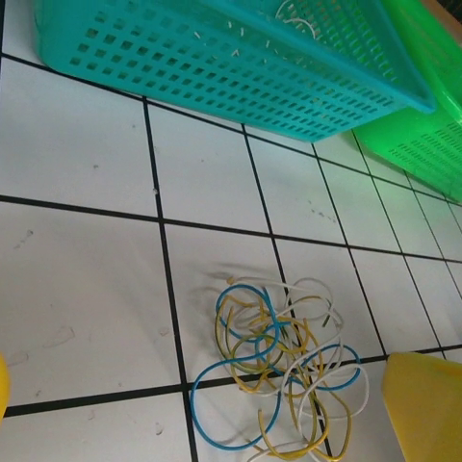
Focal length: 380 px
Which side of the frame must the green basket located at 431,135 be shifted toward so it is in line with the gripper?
left
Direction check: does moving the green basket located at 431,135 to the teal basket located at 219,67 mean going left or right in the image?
left
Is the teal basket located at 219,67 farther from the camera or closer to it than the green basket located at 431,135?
closer
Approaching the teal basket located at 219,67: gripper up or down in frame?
up
